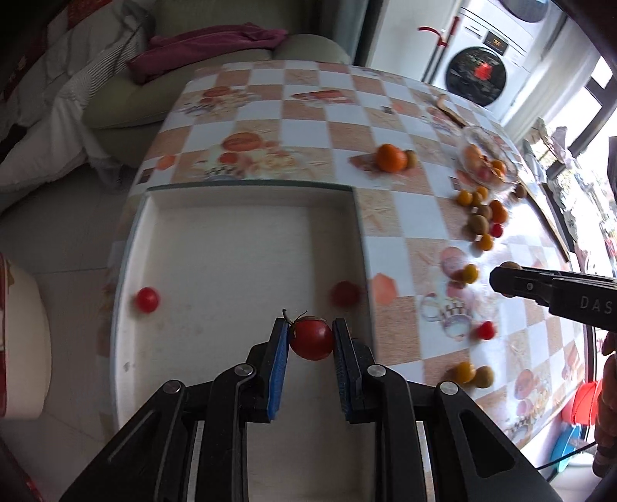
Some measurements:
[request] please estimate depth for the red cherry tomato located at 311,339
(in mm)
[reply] 111 mm, roughly.
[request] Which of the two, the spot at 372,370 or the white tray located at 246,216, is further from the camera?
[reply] The white tray located at 246,216 sits farther back.
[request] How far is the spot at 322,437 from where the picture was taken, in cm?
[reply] I'd say 15.8 cm.
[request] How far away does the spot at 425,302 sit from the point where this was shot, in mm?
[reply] Close to 218 mm.
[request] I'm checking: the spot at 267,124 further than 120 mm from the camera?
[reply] yes
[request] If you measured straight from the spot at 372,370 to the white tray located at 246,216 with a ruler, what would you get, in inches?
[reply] approx 7.5 in
